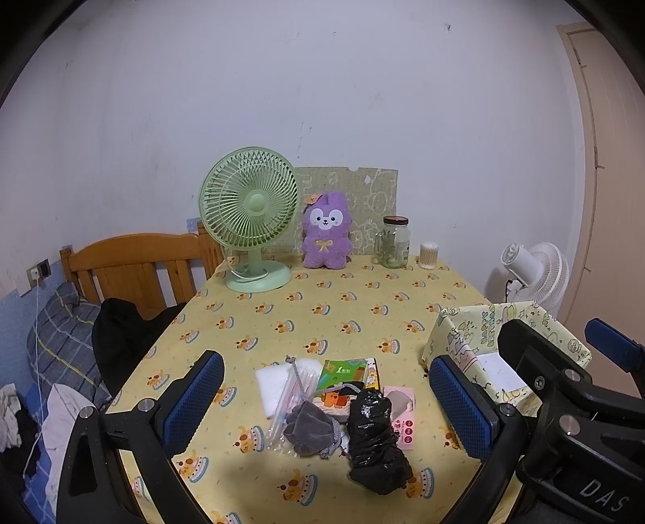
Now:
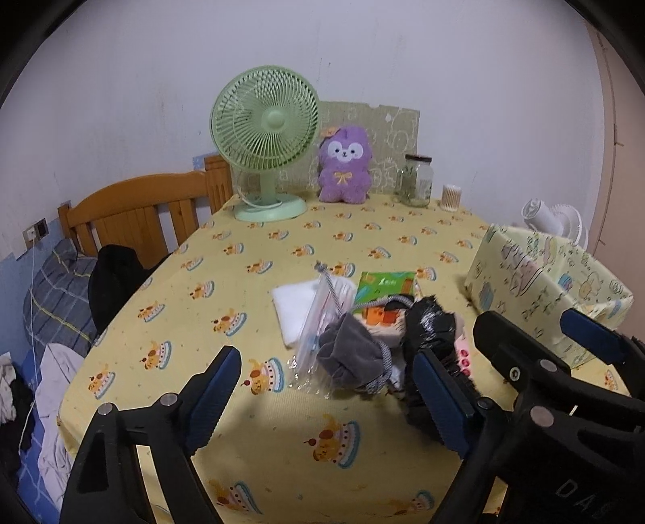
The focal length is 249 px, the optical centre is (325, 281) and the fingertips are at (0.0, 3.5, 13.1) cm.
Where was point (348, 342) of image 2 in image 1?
[304, 424]
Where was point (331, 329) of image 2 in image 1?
[294, 412]
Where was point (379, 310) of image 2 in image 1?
[335, 395]
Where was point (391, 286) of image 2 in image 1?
[346, 375]
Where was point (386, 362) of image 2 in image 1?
[337, 434]
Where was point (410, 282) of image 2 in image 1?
[362, 370]
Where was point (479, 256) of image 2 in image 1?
[432, 336]
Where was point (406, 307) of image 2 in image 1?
[355, 393]
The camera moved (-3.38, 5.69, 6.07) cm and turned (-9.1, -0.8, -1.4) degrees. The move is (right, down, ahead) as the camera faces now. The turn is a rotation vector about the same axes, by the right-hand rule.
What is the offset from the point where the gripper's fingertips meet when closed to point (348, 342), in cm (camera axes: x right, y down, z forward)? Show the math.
Same point in image 1: (304, 424)
Lens distortion: too large to triangulate
Estimated depth ≈ 15.8 cm
Right of the camera = (x − centre x) × depth ÷ focal length = (348 − 325) × 15.8 ÷ 249 = 1.5 cm
Down from the camera = (y − centre y) × depth ÷ focal length = (342 − 281) × 15.8 ÷ 249 = 3.9 cm
From the fingertips = (right, down, depth) − fingertips = (1.5, 3.9, 15.8) − (0.0, 3.5, 13.1) = (1.5, 0.4, 2.7) cm
Between the fingers? no
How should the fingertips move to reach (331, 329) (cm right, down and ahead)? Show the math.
Same point in image 1: (294, 412)
Lens distortion: too large to triangulate
Estimated depth ≈ 17.4 cm
Right of the camera = (x − centre x) × depth ÷ focal length = (331 − 325) × 17.4 ÷ 249 = 0.4 cm
Down from the camera = (y − centre y) × depth ÷ focal length = (329 − 281) × 17.4 ÷ 249 = 3.4 cm
From the fingertips = (right, down, depth) − fingertips = (0.4, 3.4, 17.4) − (0.0, 3.5, 13.1) = (0.4, -0.1, 4.3) cm
Between the fingers? no
